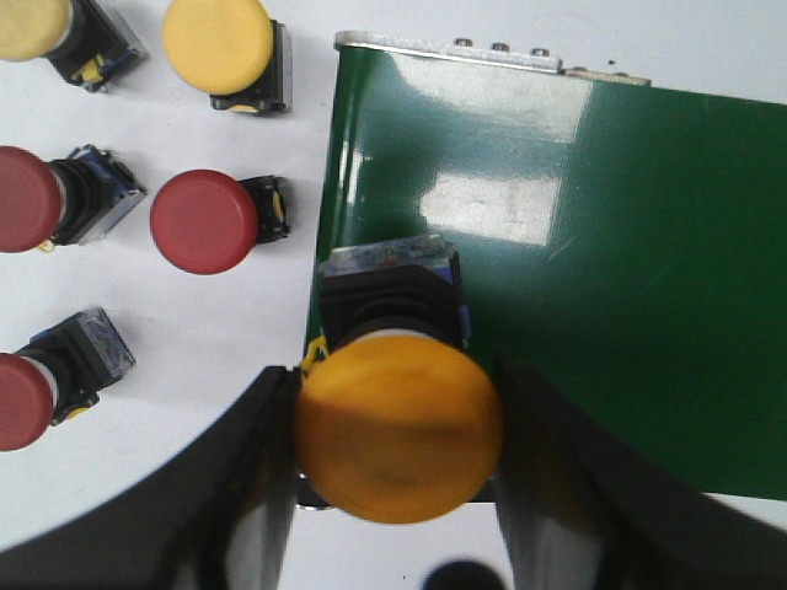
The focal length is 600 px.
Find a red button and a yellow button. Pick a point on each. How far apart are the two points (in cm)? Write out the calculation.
Red button: at (203, 214), depth ≈ 21.7 cm
Yellow button: at (217, 39), depth ≈ 21.0 cm
Gap across the image ≈ 6.0 cm
Depth gap = 21.7 - 21.0 = 0.7 cm
Distance = √(gap across the image² + depth gap²) = √(6.0² + 0.7²) = 6.0 cm
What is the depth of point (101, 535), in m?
0.064
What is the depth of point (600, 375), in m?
0.230
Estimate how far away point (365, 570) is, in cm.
32.0
